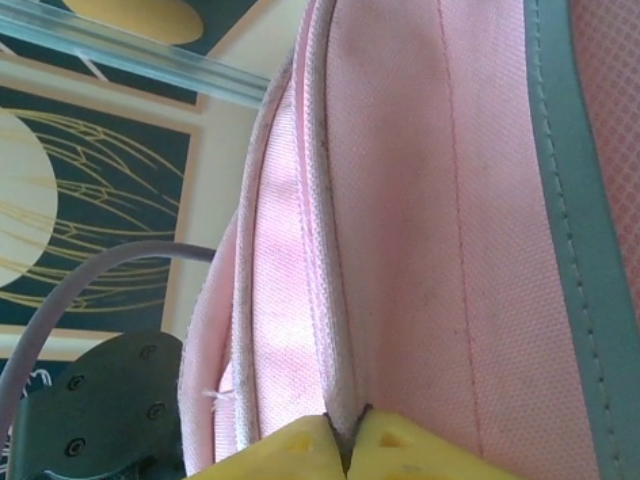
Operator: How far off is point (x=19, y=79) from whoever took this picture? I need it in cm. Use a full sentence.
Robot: The z-distance from the camera to point (x=19, y=79) is 71.0 centimeters.
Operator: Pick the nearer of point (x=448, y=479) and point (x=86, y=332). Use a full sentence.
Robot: Of point (x=86, y=332) and point (x=448, y=479), the one nearer the lens is point (x=448, y=479).
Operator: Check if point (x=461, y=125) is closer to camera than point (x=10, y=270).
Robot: Yes.
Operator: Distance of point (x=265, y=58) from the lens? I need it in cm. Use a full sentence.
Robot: The range from the camera to point (x=265, y=58) is 76.7 centimeters.
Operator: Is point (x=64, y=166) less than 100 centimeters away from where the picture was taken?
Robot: Yes.
